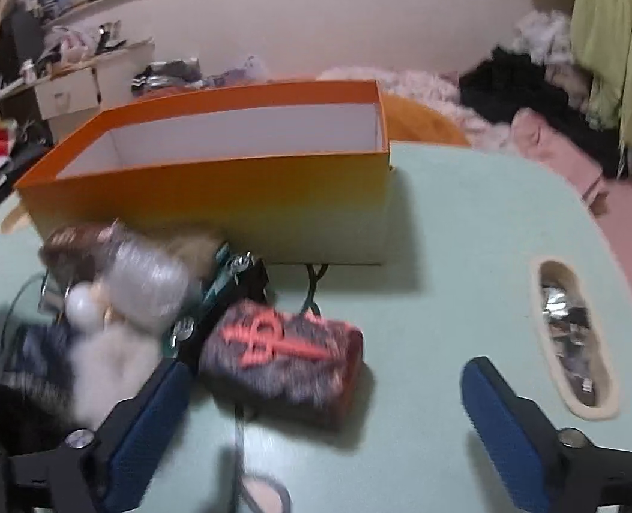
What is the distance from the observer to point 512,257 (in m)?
0.20

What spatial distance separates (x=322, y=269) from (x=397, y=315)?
0.05 metres

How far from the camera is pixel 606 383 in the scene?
131mm

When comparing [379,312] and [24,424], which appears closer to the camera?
[24,424]

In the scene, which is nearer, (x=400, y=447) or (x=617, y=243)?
(x=400, y=447)

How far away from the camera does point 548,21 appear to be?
3.098ft

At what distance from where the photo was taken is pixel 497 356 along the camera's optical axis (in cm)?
15.4

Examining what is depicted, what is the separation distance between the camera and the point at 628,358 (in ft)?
0.45

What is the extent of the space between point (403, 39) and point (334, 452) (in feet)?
4.74

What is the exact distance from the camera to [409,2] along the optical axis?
3.656 feet

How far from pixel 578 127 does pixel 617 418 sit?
1009 millimetres

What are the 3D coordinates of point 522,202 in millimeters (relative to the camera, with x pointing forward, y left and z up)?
(244, -153, 41)

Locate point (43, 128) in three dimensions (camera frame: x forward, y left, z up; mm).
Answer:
(1307, 1264, 596)

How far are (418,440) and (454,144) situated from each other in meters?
0.28

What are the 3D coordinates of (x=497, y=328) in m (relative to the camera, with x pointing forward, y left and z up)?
(0.167, -0.090, -0.036)

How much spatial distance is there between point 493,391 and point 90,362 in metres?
0.15

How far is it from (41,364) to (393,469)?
5.77 inches

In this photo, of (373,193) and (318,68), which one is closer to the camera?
(373,193)

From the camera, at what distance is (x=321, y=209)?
18.2 centimetres

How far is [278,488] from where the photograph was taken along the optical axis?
0.12m

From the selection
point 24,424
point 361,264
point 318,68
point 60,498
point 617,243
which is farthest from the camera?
point 318,68

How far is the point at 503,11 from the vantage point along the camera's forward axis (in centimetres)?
103.6

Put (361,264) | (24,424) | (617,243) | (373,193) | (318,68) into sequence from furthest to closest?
(318,68) → (617,243) → (361,264) → (373,193) → (24,424)
